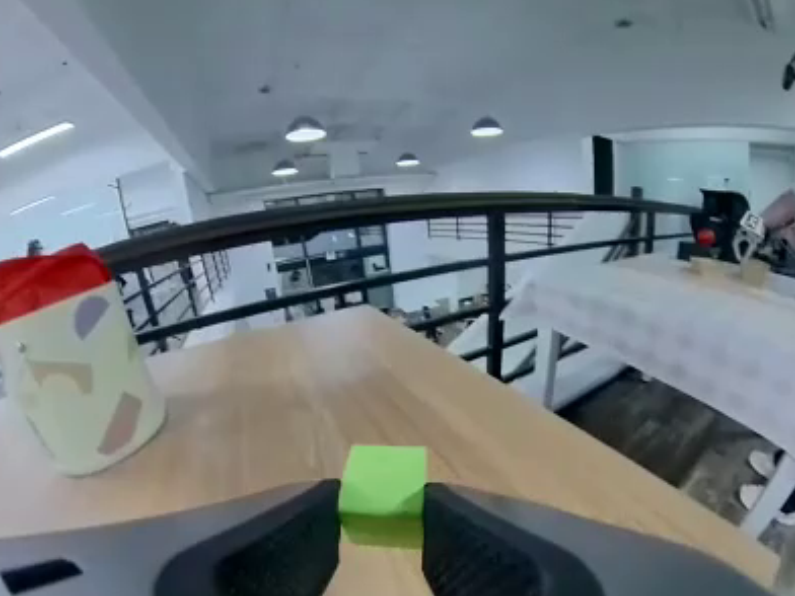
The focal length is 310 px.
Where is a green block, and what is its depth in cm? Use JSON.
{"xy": [386, 493], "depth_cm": 9.5}
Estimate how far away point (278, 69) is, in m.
3.111
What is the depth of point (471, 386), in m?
0.378
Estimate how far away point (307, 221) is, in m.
0.755
